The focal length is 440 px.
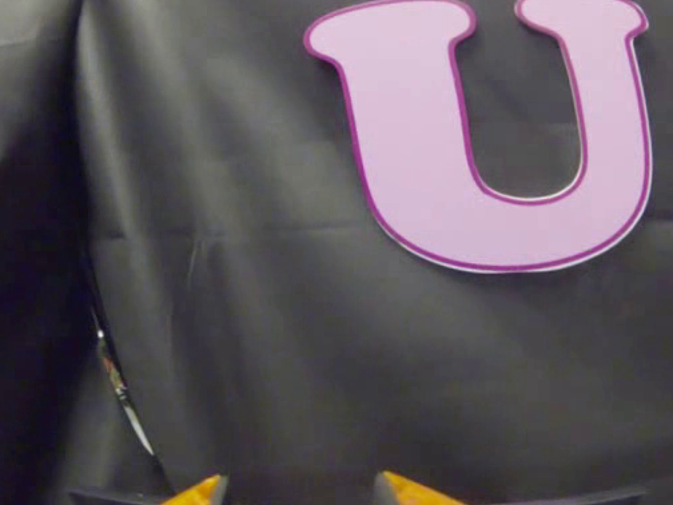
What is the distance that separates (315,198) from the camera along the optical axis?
40.2 cm

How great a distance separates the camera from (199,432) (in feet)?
1.29

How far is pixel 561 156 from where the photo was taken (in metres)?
0.34

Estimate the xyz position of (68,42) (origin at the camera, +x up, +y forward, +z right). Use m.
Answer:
(0.234, 0.303, -0.237)

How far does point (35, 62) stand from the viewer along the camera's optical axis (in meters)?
0.27

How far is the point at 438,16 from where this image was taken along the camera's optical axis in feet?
1.09

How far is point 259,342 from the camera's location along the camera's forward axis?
42.3 centimetres

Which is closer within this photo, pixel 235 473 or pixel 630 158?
pixel 630 158

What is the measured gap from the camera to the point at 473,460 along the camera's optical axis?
401 millimetres

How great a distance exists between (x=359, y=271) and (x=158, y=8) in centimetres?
36.9

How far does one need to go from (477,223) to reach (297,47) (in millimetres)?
248

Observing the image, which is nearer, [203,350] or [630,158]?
[630,158]

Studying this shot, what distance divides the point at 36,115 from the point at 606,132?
1.583 ft

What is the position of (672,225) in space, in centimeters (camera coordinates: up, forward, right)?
(4.1, 32.3, 31.8)

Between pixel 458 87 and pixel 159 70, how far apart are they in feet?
0.90

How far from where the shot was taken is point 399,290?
0.40 metres

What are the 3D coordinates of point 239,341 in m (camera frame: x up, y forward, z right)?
(-0.101, 0.421, -0.097)

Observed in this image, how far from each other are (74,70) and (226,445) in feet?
1.50

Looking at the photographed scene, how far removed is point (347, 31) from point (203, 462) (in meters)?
0.51

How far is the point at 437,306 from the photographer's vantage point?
1.297 feet
